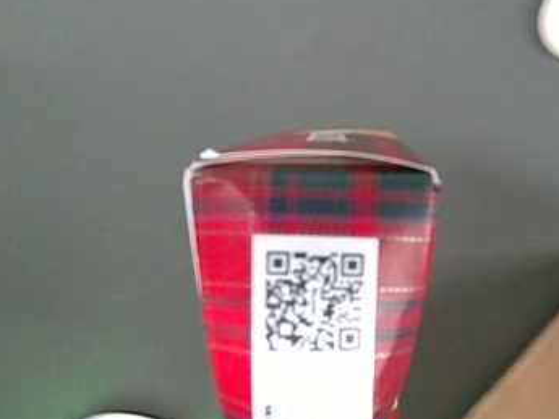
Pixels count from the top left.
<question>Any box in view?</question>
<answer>yes</answer>
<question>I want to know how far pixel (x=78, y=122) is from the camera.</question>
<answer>60.9cm</answer>
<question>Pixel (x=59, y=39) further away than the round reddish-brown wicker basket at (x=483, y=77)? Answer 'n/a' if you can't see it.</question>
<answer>n/a</answer>
